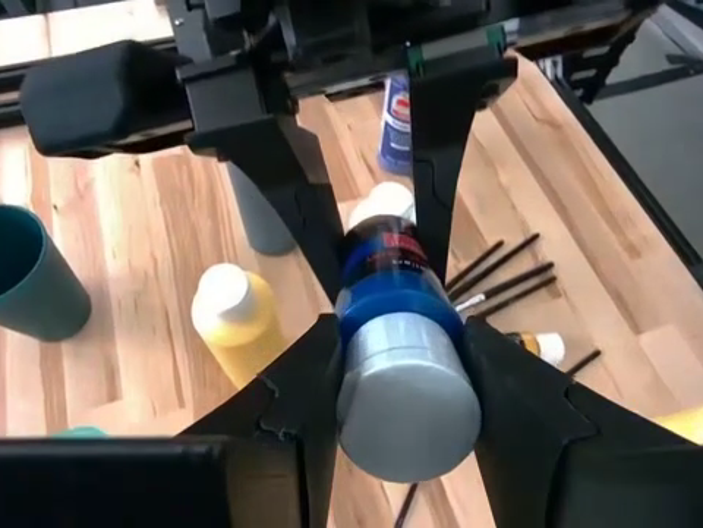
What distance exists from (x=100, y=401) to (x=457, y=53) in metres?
0.38

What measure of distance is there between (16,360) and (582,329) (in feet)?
1.60

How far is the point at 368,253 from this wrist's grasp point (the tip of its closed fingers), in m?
0.04

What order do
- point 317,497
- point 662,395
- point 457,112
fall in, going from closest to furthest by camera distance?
point 317,497
point 457,112
point 662,395

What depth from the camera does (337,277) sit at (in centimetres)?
15.7

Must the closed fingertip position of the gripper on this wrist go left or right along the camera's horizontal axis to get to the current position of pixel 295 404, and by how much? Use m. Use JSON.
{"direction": "left", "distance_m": 0.020}

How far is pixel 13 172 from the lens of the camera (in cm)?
47.2

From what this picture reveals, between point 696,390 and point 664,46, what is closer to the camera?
point 696,390

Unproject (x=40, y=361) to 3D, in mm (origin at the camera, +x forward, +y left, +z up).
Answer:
(391, 256, -80)

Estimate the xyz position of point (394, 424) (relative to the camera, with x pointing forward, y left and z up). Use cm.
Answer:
(8.8, -0.8, -3.0)

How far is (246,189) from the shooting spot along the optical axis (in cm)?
38.8

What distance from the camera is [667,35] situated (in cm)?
186.2

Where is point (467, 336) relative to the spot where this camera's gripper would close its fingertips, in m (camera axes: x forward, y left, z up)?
(-0.013, -0.011, 0.005)

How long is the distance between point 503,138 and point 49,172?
47.7 cm

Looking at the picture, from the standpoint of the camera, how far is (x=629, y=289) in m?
0.45

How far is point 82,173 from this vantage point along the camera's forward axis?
476 millimetres

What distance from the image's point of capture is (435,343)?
0.303ft

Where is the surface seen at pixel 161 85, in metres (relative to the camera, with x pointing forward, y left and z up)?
(0.151, 0.060, 0.057)

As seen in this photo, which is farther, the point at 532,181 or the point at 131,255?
the point at 532,181

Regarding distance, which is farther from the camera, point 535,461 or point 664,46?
point 664,46

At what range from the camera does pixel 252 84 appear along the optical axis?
133mm

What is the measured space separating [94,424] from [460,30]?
1.259ft

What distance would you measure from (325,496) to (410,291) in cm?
4.5

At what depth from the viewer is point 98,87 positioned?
5.23 inches

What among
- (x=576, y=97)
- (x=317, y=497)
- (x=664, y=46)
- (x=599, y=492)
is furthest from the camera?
(x=664, y=46)

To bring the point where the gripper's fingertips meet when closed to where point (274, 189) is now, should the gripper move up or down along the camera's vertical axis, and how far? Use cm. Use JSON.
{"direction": "up", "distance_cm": 4.3}
